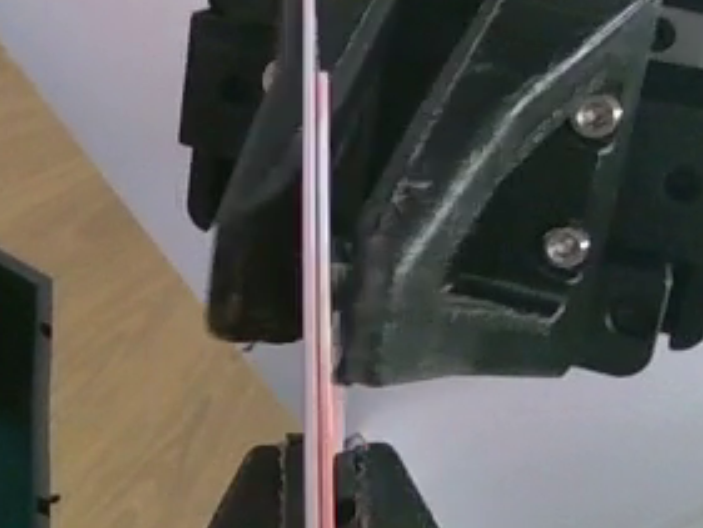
Input: Distance of the spot at pixel x=359, y=426 from camera < 2 m? Yes or no?
Output: yes
Input: How much further from the camera does the spot at pixel x=211, y=78 appear to be than the spot at pixel x=308, y=486 (m)? Leave out the unit.
Output: 0.101
Input: Estimate the real-world distance between the spot at pixel x=359, y=426 and the spot at pixel x=33, y=143. Measure in m. Leave out the unit.
Output: 0.355
Input: In this image, is the spot at pixel x=686, y=153 over 0.4 m away from the camera? Yes or no?
Output: no
Input: Distance of the spot at pixel x=661, y=469 from the lens (m)? Leave out the unit.
Output: 0.808
Input: Which has the larger depth value, the spot at pixel x=33, y=143 or the spot at pixel x=491, y=339?
Output: spot at pixel x=33, y=143
Input: Can you measure the spot at pixel x=308, y=486 to the spot at pixel x=686, y=153 (m)? Leave out the unit.
Output: 0.115
Input: How long would a straight line from the spot at pixel x=491, y=339 to the spot at pixel x=661, y=469 be (m)? Leave out the unit.
Output: 0.725
